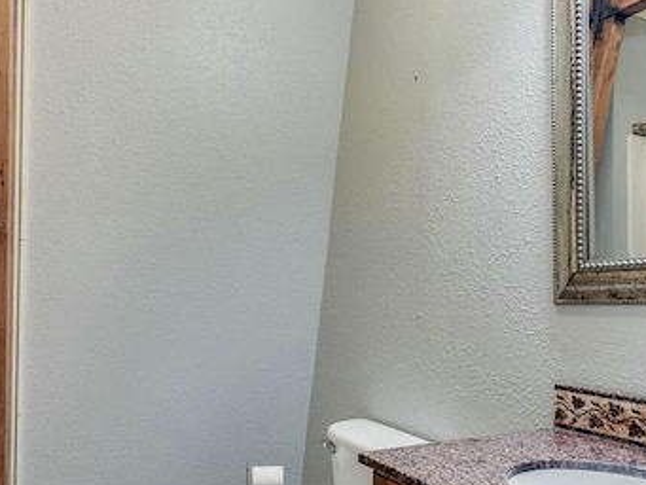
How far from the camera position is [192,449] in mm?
2121

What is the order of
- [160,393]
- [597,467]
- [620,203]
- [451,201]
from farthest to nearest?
[160,393] → [451,201] → [620,203] → [597,467]

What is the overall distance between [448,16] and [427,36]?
95 millimetres

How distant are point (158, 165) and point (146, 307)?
1.65 feet

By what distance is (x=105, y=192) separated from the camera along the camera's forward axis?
194cm

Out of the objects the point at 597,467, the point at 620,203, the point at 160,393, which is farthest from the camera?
the point at 160,393

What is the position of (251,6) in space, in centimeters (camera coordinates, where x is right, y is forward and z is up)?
(-26, 209, 81)

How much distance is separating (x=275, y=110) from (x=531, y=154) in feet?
3.35

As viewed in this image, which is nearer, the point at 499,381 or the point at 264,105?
the point at 499,381

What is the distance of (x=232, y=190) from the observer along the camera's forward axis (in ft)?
7.02

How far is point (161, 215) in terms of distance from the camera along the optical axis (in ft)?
6.67

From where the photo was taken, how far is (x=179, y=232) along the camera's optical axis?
2059 mm

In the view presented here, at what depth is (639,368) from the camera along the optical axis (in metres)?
1.20

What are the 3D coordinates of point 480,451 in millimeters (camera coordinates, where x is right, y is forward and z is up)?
(313, 1111, -421)

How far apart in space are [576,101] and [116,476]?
1889 mm

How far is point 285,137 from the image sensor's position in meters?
2.21

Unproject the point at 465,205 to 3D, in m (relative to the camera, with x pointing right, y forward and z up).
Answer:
(0.40, 1.66, 0.10)

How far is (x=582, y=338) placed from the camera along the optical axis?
1.32 metres

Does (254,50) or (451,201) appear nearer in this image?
(451,201)

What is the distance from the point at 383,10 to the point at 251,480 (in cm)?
171

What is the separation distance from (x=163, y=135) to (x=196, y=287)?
0.54 metres

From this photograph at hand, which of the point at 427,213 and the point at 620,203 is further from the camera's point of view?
the point at 427,213

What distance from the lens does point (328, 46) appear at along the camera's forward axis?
225cm
